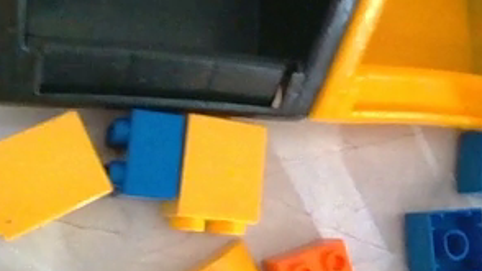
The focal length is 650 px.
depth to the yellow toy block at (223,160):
9.7 in
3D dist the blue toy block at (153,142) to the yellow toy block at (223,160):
1.1 in
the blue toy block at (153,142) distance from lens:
9.3 in
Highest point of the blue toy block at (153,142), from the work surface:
1.2 in
